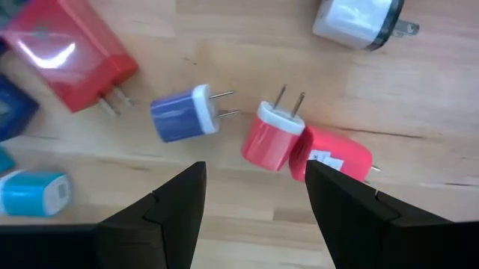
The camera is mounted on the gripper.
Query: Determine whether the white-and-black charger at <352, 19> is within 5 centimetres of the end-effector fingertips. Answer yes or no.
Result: no
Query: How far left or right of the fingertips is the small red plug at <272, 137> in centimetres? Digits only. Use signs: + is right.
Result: 1.0
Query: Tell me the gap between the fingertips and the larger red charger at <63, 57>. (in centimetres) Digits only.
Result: 12.8
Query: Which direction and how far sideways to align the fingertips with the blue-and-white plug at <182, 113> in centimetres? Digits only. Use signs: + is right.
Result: -4.3
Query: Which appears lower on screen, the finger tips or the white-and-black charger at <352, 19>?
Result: the finger tips
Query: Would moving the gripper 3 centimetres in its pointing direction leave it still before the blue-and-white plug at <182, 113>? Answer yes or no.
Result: yes
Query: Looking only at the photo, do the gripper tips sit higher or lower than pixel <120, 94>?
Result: lower
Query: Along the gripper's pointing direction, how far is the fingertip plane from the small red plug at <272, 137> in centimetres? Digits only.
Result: 4.2
